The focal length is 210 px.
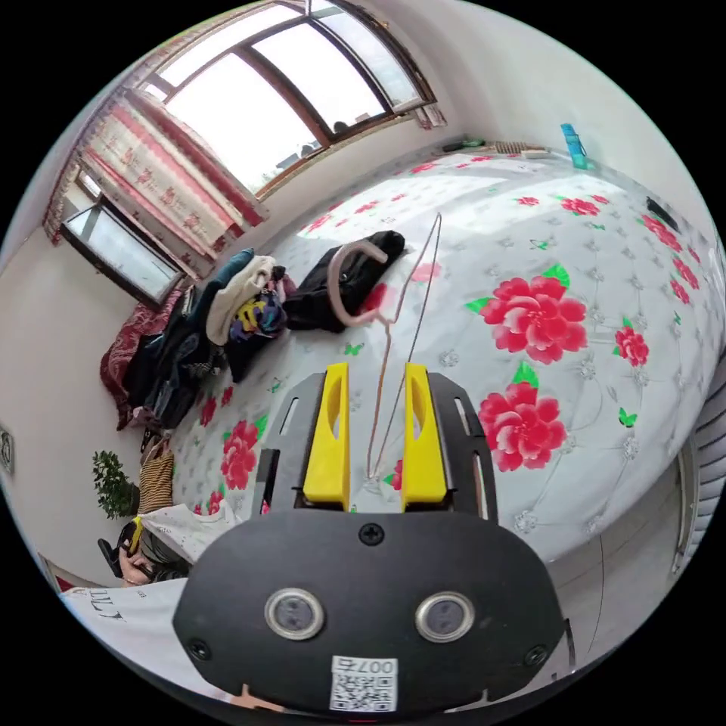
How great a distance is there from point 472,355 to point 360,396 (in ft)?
0.73

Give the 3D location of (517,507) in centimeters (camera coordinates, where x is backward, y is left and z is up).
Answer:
(-20.3, -20.9, -18.3)

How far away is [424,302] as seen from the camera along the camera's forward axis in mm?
456

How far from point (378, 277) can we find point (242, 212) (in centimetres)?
152.3

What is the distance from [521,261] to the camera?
14.62 inches

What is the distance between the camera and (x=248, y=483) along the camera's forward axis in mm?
450

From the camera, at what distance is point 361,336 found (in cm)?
49.5

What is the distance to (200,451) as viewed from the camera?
0.66 meters

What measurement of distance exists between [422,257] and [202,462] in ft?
3.31

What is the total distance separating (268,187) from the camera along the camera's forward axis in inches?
50.26

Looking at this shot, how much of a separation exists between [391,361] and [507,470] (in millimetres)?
281

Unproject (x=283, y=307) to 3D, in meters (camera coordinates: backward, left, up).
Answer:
(-0.619, 0.241, 0.193)

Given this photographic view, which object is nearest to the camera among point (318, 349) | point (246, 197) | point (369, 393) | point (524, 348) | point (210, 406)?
point (524, 348)

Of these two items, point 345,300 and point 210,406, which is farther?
point 210,406

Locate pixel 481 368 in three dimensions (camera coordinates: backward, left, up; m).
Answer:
(-0.325, -0.201, 0.002)

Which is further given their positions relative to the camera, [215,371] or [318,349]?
[215,371]

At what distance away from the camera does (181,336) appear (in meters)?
0.61

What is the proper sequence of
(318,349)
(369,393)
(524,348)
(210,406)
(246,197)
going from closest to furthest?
1. (524,348)
2. (369,393)
3. (318,349)
4. (210,406)
5. (246,197)

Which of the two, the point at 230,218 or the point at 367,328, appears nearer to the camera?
the point at 367,328

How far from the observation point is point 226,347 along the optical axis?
679 millimetres

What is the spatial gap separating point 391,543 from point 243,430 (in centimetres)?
64.1

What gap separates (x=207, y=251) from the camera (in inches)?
54.17

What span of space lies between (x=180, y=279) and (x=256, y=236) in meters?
0.93
